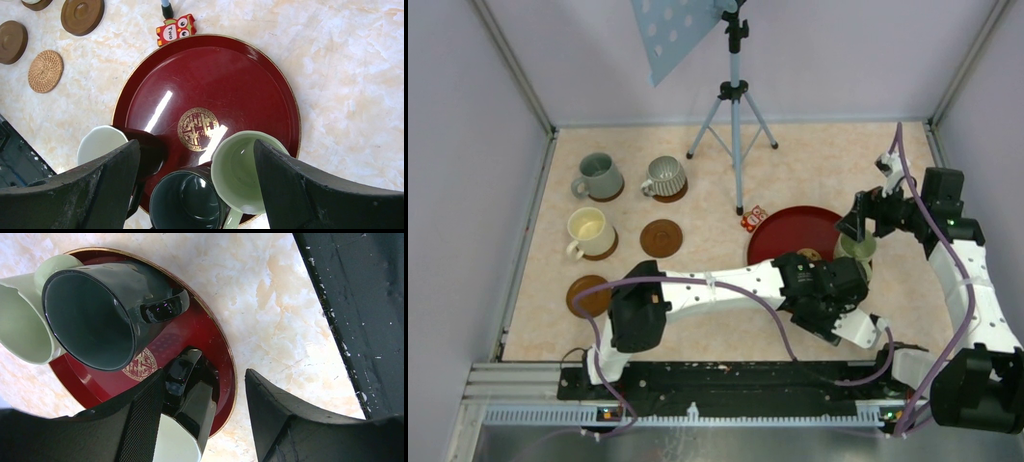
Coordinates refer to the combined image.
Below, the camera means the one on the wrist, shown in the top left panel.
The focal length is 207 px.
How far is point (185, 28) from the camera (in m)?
0.35
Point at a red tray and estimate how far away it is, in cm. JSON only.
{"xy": [214, 81], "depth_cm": 33.9}
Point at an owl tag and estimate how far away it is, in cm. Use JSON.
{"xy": [176, 28], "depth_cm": 35.7}
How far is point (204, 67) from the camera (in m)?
0.35
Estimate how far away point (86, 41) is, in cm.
43.9
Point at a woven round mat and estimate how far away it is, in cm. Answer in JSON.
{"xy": [45, 70], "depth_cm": 45.7}
